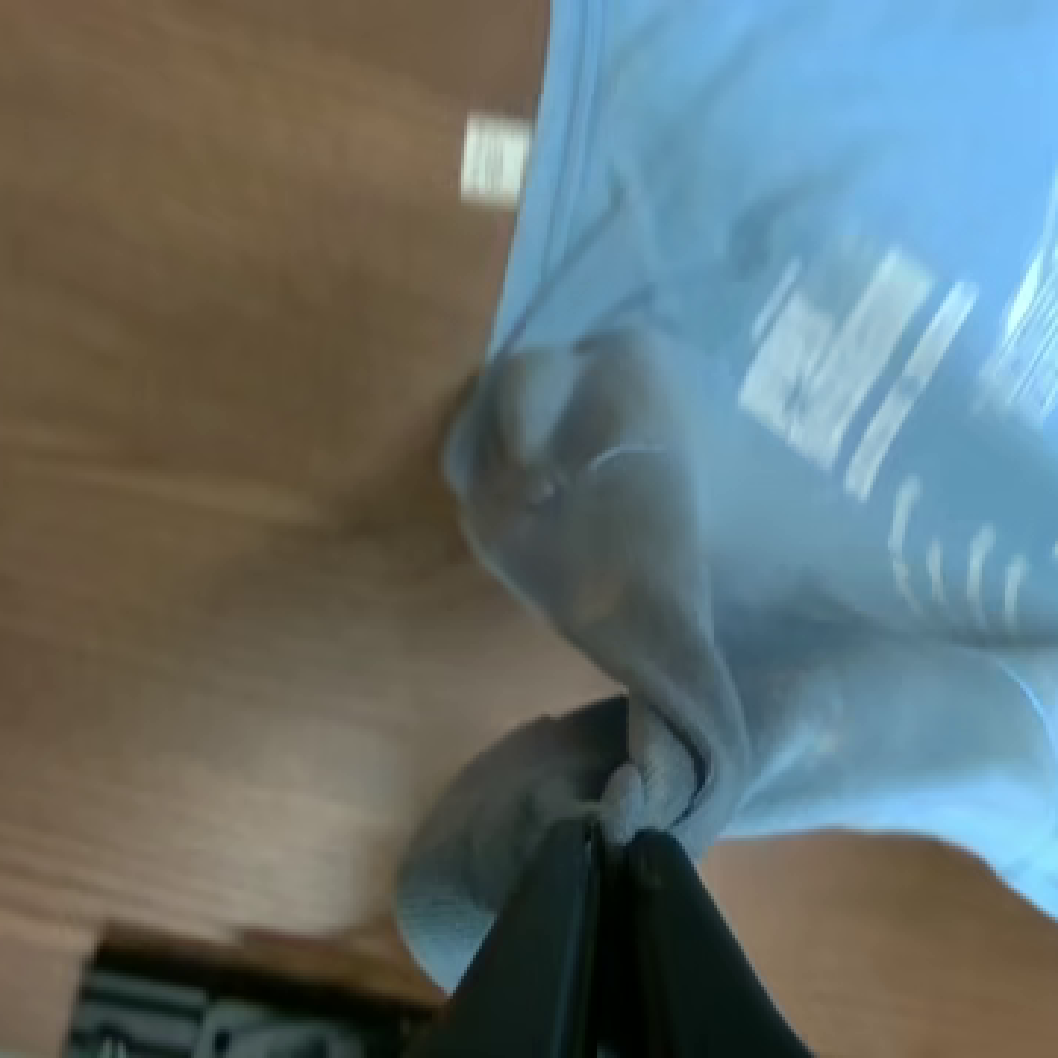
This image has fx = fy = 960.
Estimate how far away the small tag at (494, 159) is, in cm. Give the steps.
Actual size ≈ 3.2 cm
Edges: (487, 202), (501, 118)
Size in pixels = sqrt((501 - 487)^2 + (202 - 118)^2) = 85 px
Distance from the camera = focal length * actual size / size in pixels = 960 * 3.2 / 85 = 36.1 cm
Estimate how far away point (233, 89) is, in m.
0.347
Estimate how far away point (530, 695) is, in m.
0.403
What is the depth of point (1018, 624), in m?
0.421
